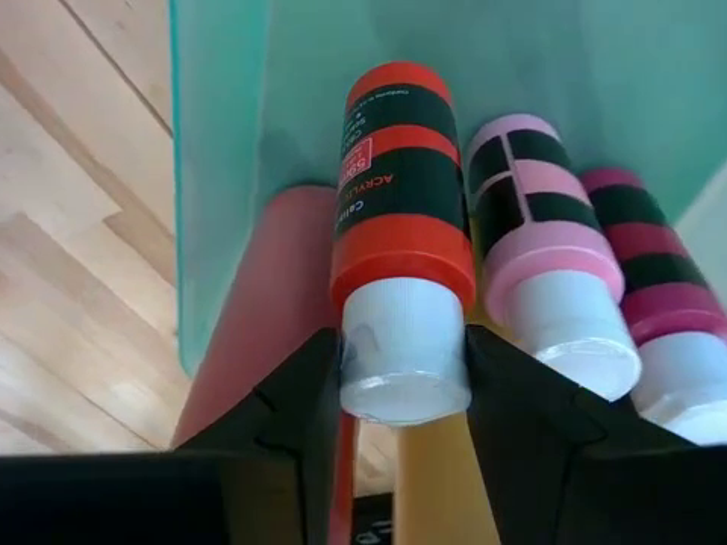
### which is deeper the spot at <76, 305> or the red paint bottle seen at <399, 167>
The spot at <76, 305> is more distant.

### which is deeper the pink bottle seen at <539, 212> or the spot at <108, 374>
The spot at <108, 374> is more distant.

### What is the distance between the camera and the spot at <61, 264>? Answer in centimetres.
That's 24.0 centimetres.

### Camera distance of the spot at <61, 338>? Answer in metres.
I'd say 0.279 metres.

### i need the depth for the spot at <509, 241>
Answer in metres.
It's 0.128 metres away.

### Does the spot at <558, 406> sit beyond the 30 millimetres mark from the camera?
yes

